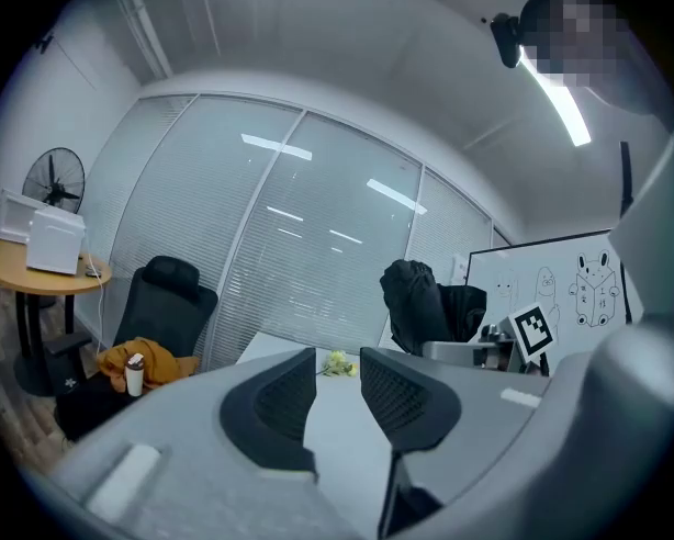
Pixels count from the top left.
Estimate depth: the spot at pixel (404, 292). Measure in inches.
About 8in from the camera.
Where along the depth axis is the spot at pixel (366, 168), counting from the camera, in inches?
Depth: 45in.
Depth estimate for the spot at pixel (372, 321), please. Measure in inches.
Looks like 44in.
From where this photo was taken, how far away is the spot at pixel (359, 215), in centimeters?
About 111cm.
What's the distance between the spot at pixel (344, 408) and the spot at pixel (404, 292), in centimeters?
approx 56cm
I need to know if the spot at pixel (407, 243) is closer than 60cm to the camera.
nope
